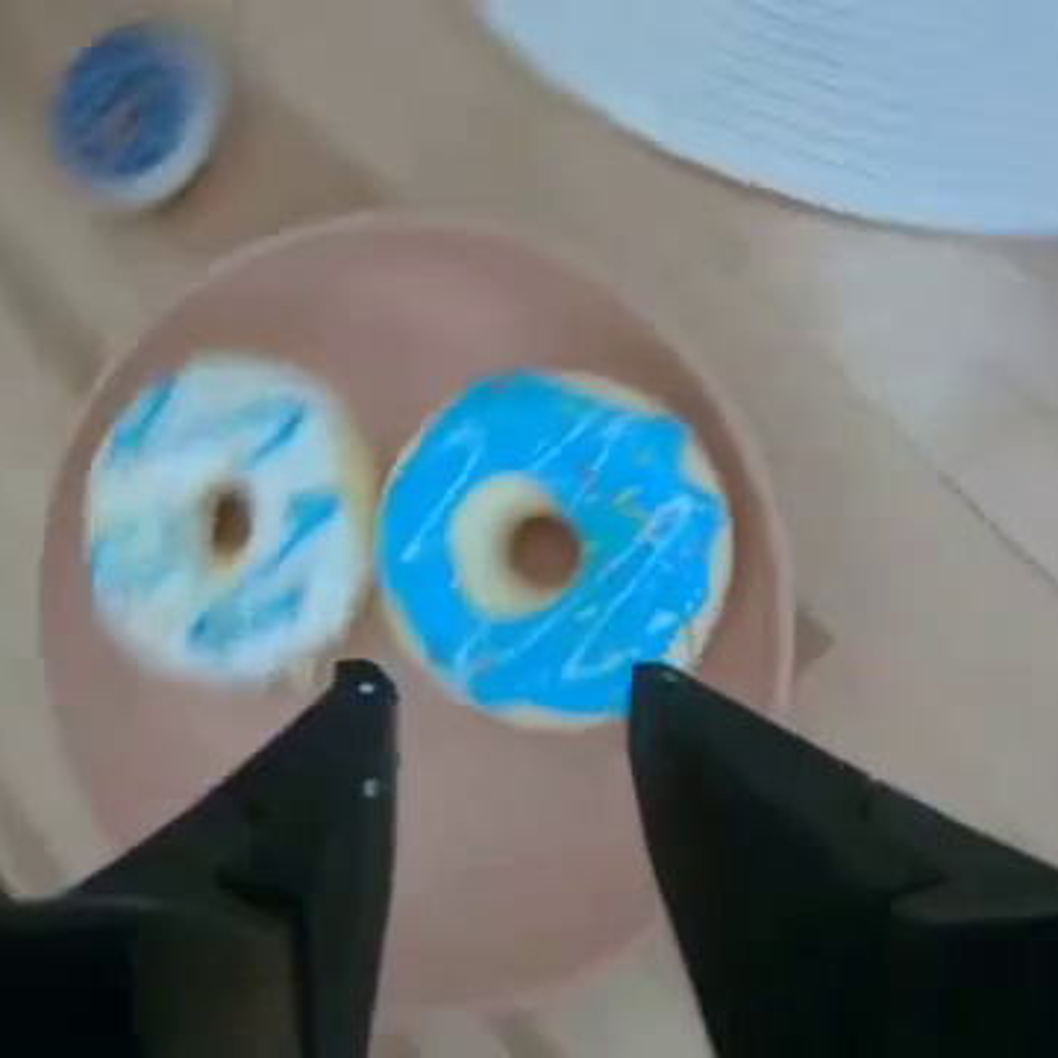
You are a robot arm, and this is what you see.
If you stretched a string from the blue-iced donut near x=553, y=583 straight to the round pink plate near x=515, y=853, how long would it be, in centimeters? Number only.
7.2
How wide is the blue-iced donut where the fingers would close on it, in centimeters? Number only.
7.7
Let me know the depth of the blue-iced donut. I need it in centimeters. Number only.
21.0
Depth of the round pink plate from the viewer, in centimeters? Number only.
23.4
